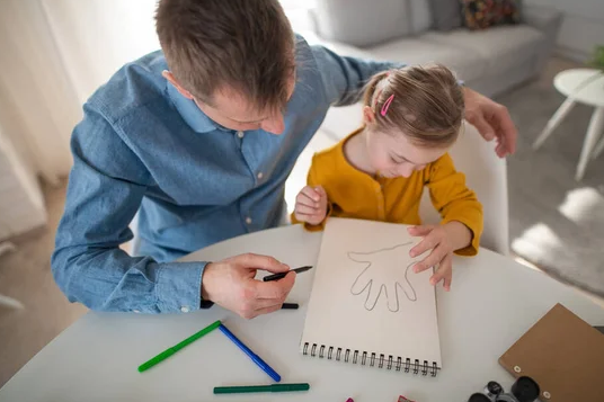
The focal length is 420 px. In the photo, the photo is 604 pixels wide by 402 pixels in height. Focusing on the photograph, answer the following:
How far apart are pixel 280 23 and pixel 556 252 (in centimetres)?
172

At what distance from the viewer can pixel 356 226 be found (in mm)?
848

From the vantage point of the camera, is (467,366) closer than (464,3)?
Yes

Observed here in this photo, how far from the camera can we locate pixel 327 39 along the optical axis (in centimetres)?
249

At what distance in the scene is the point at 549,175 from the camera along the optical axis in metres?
2.20

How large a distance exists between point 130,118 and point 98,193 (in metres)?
0.14

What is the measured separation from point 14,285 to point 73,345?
134 cm

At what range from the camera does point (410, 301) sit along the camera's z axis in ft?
2.33

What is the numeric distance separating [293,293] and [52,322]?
4.24ft

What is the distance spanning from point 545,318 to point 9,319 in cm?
179

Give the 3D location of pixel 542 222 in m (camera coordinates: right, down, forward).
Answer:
(1.12, 0.10, 1.93)

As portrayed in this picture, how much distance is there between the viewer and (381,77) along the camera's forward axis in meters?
0.93

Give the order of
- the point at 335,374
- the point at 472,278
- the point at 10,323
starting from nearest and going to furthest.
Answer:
the point at 335,374 < the point at 472,278 < the point at 10,323

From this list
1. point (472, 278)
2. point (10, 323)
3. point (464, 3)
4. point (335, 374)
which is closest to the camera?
point (335, 374)

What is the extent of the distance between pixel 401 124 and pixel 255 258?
1.29 ft

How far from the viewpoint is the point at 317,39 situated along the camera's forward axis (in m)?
2.44

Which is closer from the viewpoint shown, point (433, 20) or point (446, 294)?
point (446, 294)

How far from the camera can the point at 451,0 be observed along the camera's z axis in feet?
9.05

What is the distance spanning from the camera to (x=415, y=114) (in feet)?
2.62

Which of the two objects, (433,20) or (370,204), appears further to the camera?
(433,20)

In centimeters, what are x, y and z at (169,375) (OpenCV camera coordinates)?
(-20, 26, 63)

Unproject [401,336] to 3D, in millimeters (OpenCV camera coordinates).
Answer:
(157, 212, 659)

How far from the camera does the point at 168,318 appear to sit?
71 centimetres
